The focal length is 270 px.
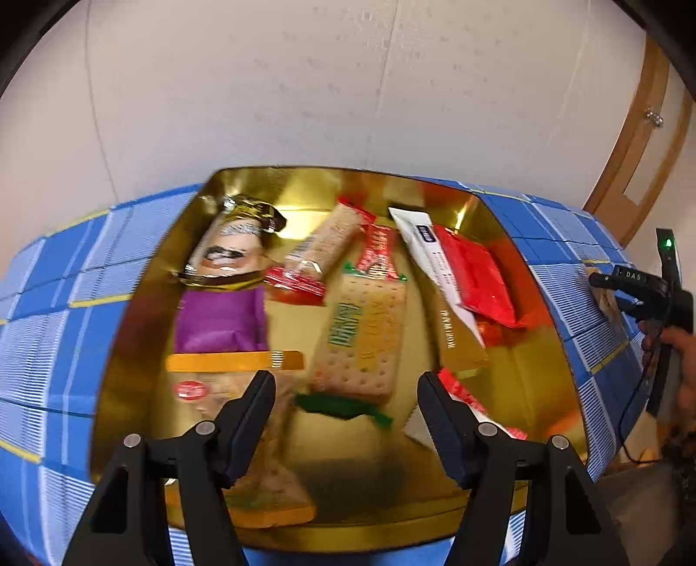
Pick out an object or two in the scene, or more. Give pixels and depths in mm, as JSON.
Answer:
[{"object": "red packet", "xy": [473, 278], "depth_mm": 194}, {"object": "cracker pack", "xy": [360, 340], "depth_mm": 157}, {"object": "purple packet", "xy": [222, 322], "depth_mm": 149}, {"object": "gold tin", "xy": [535, 374], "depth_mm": 161}]

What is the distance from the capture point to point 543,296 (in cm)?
16.2

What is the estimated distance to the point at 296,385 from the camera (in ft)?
0.488

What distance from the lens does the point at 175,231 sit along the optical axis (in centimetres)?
16.4

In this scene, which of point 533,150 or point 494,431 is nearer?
point 494,431

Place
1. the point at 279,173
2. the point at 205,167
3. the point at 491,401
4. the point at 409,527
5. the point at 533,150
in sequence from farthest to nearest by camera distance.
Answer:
the point at 533,150
the point at 205,167
the point at 279,173
the point at 491,401
the point at 409,527

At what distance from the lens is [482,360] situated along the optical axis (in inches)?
6.55

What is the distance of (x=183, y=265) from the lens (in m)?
0.181

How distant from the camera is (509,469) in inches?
2.04

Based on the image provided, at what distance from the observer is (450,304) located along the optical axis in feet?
0.600

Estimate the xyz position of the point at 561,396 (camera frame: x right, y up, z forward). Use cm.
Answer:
(14.8, -6.5, 13.0)

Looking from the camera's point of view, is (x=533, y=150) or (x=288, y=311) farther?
(x=533, y=150)

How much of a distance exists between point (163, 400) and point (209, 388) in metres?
0.052

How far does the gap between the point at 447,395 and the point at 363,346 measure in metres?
0.071

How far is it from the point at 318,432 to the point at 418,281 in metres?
0.138

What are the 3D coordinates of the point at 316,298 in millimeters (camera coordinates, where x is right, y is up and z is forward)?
(-22, 3, 193)

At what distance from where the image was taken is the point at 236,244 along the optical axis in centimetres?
18.9
